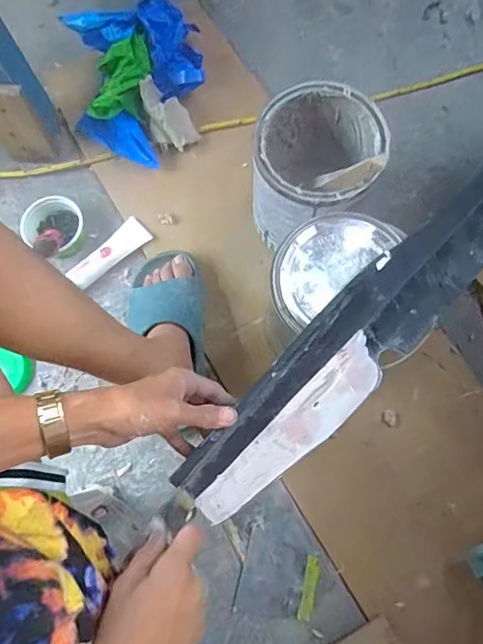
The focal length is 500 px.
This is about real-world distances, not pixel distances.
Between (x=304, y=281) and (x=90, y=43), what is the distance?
61.4cm

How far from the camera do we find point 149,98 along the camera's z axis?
0.793 meters

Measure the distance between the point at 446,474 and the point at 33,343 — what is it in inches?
22.08

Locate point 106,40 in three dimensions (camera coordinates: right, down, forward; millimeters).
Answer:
(-220, -458, 809)

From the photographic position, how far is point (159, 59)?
2.640 ft

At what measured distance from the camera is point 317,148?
0.752m

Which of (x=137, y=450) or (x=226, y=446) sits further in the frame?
(x=137, y=450)

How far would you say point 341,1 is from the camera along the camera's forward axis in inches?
35.30

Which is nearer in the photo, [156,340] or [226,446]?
[226,446]

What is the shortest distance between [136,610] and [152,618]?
0.040 ft

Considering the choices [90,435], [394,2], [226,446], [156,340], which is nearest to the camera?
[90,435]

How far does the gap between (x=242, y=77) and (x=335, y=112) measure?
0.318 metres

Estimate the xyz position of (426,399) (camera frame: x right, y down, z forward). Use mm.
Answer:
(265, 110, 713)

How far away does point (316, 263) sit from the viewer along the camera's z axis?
55.8cm

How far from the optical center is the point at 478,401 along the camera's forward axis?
0.715 m

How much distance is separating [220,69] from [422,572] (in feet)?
2.915

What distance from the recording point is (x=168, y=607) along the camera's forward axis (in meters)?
0.356

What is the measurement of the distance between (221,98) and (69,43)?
295mm

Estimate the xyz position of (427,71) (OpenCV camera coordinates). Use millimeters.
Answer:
(321, -434, 860)

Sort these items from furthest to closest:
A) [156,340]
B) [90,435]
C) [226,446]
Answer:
[156,340]
[226,446]
[90,435]

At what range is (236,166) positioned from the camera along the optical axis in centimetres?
81.2

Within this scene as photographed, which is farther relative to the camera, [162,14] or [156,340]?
[162,14]

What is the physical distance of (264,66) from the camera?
2.896 ft
